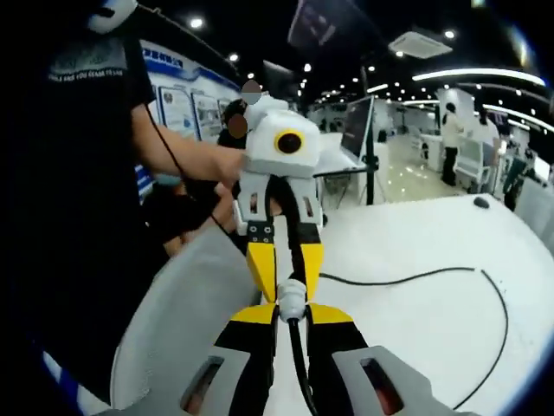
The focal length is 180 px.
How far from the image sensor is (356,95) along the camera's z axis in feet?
13.231

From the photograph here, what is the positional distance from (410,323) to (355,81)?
5.353 meters

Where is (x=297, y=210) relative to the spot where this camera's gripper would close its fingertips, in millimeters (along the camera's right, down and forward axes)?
(9, -67, 58)

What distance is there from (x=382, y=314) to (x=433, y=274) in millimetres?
173

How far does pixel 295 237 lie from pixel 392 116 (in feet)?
19.238

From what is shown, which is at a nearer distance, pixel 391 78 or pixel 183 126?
pixel 183 126

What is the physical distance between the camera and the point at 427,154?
3.018 meters

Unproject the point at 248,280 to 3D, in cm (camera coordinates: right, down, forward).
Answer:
(-7.6, 13.9, 37.2)

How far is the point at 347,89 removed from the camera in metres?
3.919

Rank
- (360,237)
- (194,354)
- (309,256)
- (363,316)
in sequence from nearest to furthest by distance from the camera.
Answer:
(309,256) → (194,354) → (363,316) → (360,237)

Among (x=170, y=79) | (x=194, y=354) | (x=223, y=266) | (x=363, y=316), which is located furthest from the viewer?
(x=170, y=79)

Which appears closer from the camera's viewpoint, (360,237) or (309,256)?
(309,256)

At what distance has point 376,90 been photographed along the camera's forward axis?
3.884 m

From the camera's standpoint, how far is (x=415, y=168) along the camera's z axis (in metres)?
3.179

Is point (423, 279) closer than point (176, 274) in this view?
No

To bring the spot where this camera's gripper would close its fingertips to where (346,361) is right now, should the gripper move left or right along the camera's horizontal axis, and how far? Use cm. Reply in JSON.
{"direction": "right", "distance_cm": 1.8}

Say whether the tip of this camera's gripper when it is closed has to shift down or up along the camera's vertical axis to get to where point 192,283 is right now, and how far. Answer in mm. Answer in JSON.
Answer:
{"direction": "down", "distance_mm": 51}

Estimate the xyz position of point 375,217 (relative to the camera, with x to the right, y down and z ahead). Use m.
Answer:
(0.295, 0.007, 0.545)

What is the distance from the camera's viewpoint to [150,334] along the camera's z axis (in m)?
0.153

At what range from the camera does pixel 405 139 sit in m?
4.175

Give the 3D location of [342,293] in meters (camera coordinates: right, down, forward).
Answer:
(0.116, 0.155, 0.330)

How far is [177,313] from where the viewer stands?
213 mm

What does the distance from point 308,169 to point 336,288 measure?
0.874 ft

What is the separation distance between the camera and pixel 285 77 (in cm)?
115.8

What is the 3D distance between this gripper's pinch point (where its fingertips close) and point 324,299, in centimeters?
23.6

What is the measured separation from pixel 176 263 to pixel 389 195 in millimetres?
2757

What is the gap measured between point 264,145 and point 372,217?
502 mm
